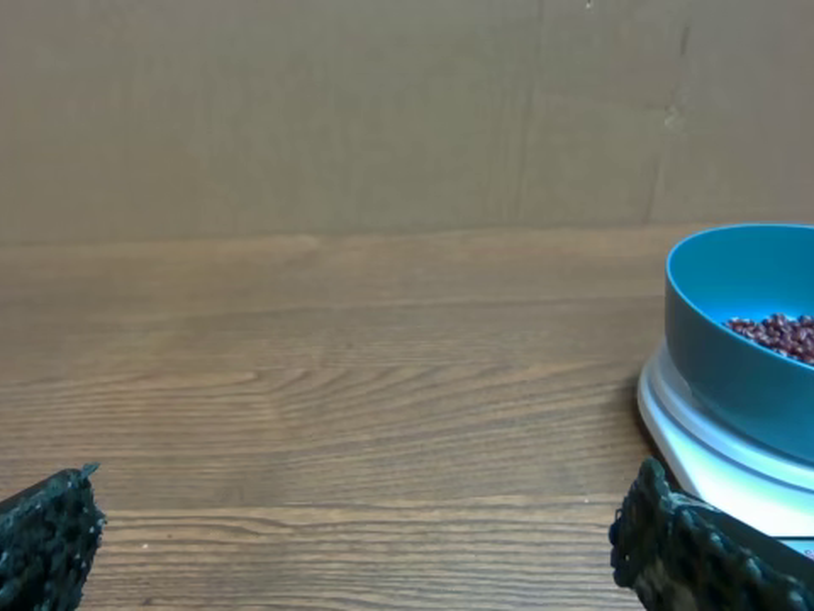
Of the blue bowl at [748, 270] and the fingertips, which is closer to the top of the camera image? The blue bowl at [748, 270]
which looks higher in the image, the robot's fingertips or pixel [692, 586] The robot's fingertips
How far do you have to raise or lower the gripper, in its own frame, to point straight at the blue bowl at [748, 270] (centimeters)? Down: 6.0 cm
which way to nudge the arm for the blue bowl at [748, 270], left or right Right
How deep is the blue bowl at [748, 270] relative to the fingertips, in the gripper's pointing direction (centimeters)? 25.4 cm
